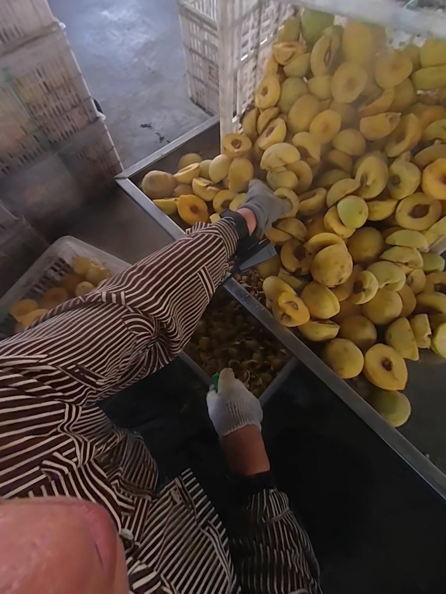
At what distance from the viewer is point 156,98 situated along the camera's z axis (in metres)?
1.534

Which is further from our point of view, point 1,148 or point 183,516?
point 1,148

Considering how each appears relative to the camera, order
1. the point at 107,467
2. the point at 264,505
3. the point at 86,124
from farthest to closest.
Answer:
1. the point at 86,124
2. the point at 264,505
3. the point at 107,467

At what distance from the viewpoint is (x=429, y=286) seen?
1.727 feet

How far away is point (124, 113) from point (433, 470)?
1.912m

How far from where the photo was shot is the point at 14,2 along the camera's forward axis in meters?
0.699

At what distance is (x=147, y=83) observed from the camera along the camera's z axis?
1.628m

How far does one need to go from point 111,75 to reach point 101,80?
0.264 ft

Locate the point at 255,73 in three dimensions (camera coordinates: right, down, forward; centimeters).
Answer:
(7.0, -48.7, 56.0)

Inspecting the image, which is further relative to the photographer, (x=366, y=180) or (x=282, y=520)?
(x=366, y=180)

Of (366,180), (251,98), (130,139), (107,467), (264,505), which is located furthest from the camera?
(130,139)

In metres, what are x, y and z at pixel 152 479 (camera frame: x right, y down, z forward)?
(-0.079, 0.204, 0.288)

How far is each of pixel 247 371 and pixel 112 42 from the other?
244.5cm

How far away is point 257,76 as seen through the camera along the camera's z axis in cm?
57.2

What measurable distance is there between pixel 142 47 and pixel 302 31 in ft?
5.934

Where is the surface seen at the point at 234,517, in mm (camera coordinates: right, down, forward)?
(16, 288, 337)

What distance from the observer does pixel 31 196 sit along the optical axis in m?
0.983

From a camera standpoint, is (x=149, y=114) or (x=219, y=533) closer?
(x=219, y=533)

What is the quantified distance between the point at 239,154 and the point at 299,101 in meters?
0.155

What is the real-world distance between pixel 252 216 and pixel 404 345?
345mm

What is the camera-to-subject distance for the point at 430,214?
0.473 metres

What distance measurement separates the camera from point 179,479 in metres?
0.323

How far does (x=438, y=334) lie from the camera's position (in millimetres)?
474
